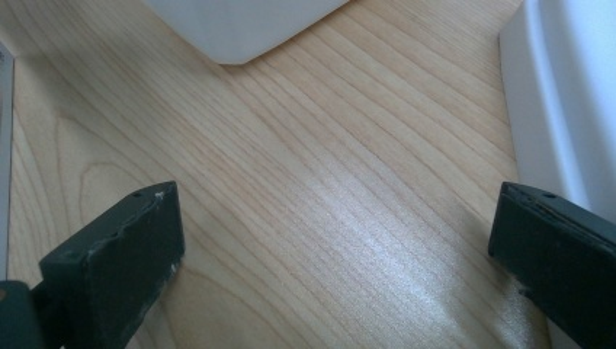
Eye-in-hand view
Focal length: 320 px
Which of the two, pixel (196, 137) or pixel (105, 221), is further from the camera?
pixel (196, 137)
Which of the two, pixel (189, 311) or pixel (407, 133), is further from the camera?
pixel (407, 133)
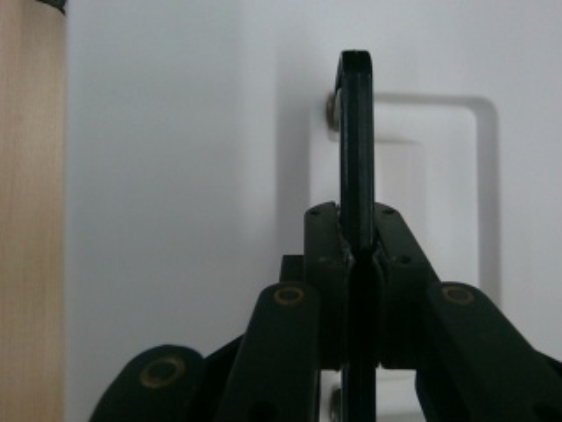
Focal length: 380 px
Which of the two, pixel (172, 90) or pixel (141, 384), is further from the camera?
pixel (172, 90)
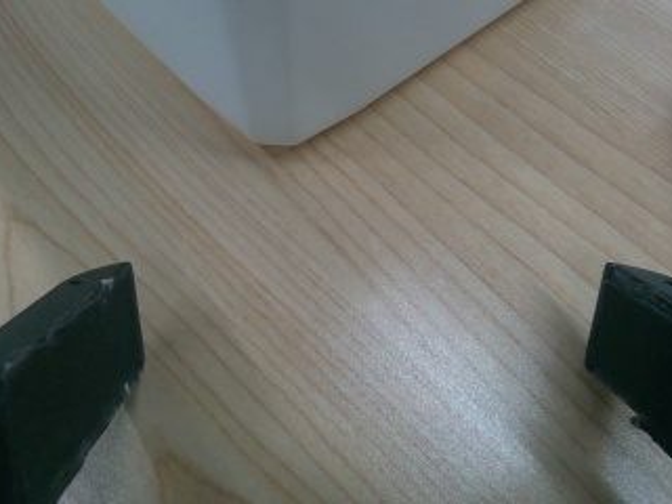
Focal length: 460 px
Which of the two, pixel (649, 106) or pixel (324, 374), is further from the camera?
pixel (649, 106)
